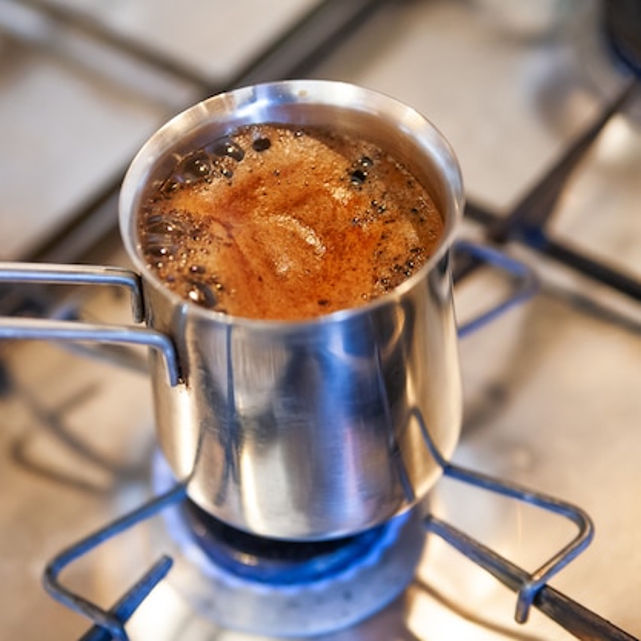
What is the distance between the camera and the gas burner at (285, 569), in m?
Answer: Approximately 0.511 meters
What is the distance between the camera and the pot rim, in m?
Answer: Approximately 0.480 meters
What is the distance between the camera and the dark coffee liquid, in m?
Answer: Approximately 0.471 meters
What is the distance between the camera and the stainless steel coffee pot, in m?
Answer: Approximately 0.437 meters
